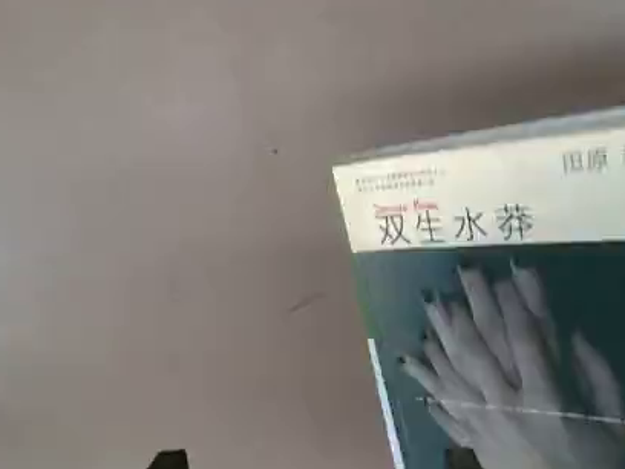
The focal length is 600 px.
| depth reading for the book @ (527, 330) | 12 inches |
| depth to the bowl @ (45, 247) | not in frame |
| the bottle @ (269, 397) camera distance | not found |
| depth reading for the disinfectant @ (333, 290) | not in view |
